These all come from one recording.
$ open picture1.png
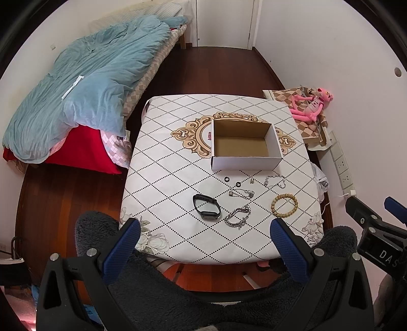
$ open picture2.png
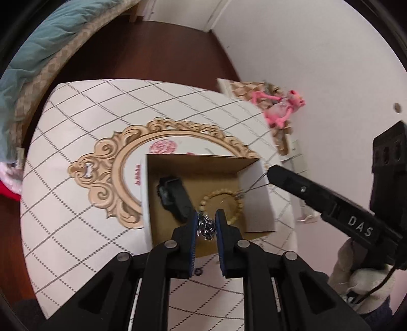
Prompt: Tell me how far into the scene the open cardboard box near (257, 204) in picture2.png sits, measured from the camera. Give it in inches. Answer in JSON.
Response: {"estimate_in": 9.6}

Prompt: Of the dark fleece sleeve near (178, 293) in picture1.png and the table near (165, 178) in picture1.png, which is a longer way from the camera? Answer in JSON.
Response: {"estimate": "table"}

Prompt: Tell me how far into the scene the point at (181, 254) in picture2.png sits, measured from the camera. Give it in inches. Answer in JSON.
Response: {"estimate_in": 3.0}

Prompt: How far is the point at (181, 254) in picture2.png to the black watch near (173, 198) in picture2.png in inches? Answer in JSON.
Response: {"estimate_in": 4.6}

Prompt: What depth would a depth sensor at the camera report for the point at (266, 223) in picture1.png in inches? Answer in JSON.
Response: {"estimate_in": 14.0}

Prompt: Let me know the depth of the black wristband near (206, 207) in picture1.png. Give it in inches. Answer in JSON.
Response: {"estimate_in": 14.8}

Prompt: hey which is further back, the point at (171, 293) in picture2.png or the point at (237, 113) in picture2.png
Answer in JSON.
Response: {"estimate": "point at (237, 113) in picture2.png"}

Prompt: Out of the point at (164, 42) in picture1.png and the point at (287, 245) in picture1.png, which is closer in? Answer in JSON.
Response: {"estimate": "point at (287, 245) in picture1.png"}

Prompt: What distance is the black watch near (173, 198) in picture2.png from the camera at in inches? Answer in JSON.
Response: {"estimate_in": 7.4}

